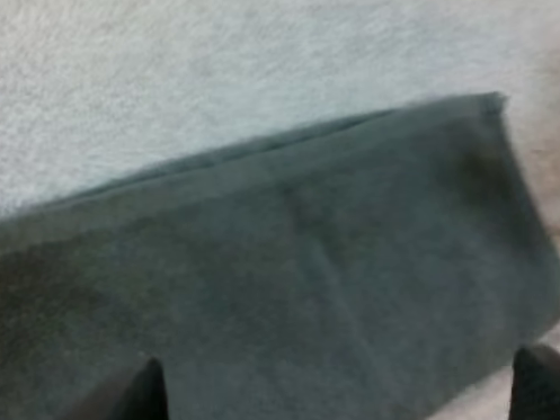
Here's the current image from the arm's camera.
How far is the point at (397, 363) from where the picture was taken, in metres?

0.323

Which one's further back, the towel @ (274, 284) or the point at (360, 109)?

point at (360, 109)

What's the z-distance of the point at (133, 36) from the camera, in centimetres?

27.6

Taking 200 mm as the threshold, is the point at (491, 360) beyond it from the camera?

yes

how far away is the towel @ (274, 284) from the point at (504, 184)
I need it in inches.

6.5

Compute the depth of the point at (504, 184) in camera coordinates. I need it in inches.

15.1

